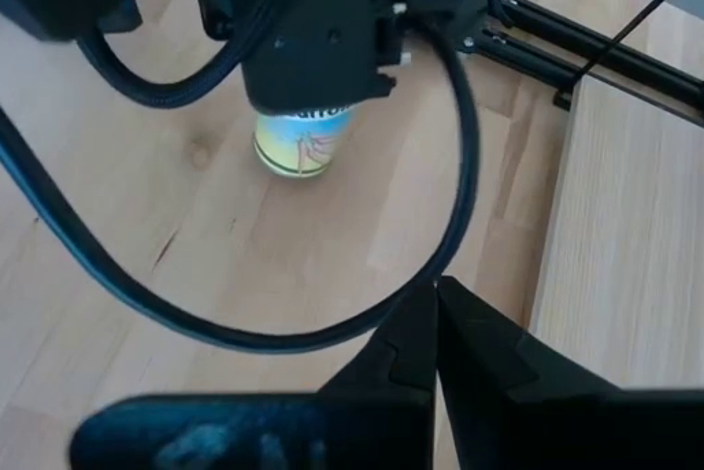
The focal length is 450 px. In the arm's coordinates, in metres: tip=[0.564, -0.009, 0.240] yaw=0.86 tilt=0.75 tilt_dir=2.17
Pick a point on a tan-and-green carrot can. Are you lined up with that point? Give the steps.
Tan-and-green carrot can: at (296, 140)
Where the gripper would land if it went straight down: (325, 356)
Gap right in the image ≈ -0.035 m
Gap up in the image ≈ 0.142 m
Image right, in the arm's axes = (cos(yaw), sin(yaw)) = (cos(0.86), sin(0.86)) = (0.652, 0.758)
Image up, in the arm's axes = (-sin(yaw), cos(yaw)) = (-0.758, 0.652)
Move = gap right × image right + gap up × image up = -0.035 × (0.652, 0.758) + 0.142 × (-0.758, 0.652) = (-0.130, 0.066) m
Goal = tip + move = (0.564, -0.009) + (-0.130, 0.066) = (0.434, 0.057) m
Distance to move = √((-0.130)² + 0.066²) = 0.146 m
Lined up (within 0.02 m)? 0.146 ≥ 0.02, so no
